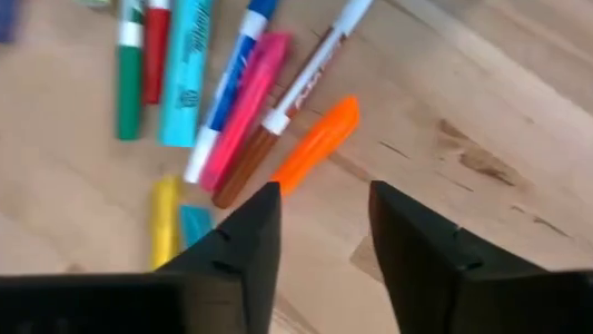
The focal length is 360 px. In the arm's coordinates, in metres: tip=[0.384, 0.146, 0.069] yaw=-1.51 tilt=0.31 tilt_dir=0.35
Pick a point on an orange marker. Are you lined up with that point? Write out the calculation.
Orange marker: at (317, 145)
Going straight down, the gripper lands at: (325, 162)
Offset right in the picture: about -0.003 m
Offset up in the picture: about 0.009 m
Picture right, in the arm's axes = (cos(yaw), sin(yaw)) = (cos(-1.51), sin(-1.51)) = (0.061, -0.998)
Picture up, in the arm's axes = (-sin(yaw), cos(yaw)) = (0.998, 0.061)
Move = offset right * picture right + offset up * picture up = -0.003 * (0.061, -0.998) + 0.009 * (0.998, 0.061) = (0.009, 0.004) m
Goal = tip + move = (0.384, 0.146) + (0.009, 0.004) = (0.393, 0.150) m
Length of the move = sqrt(0.009^2 + 0.004^2) = 0.010 m
Lined up (within 0.02 m)? 0.010 < 0.02, so yes
